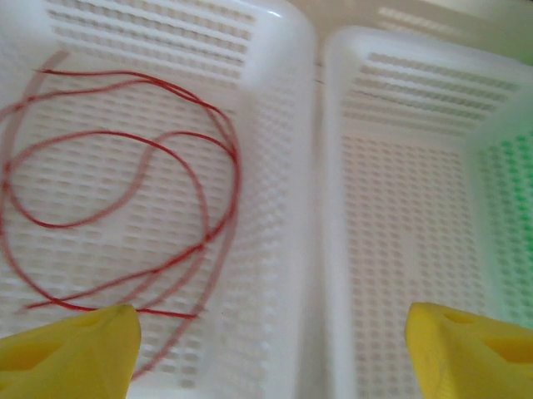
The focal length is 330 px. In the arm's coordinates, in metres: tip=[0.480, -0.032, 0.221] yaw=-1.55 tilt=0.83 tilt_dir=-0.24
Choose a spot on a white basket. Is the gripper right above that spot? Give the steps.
White basket: at (243, 54)
Going straight down, the gripper lands at: (207, 318)
Error right in the image ≈ 0.014 m
Error up in the image ≈ 0.226 m
Image right, in the arm's axes = (cos(yaw), sin(yaw)) = (cos(-1.55), sin(-1.55)) = (0.021, -1.000)
Image up, in the arm's axes = (-sin(yaw), cos(yaw)) = (1.000, 0.021)
Move = error right · image right + error up · image up = 0.014 · (0.021, -1.000) + 0.226 · (1.000, 0.021) = (0.226, -0.009) m
Goal = tip + move = (0.480, -0.032) + (0.226, -0.009) = (0.706, -0.041) m
Distance to move = √(0.226² + (-0.009)²) = 0.226 m
Lined up (within 0.02 m)? 0.226 ≥ 0.02, so no
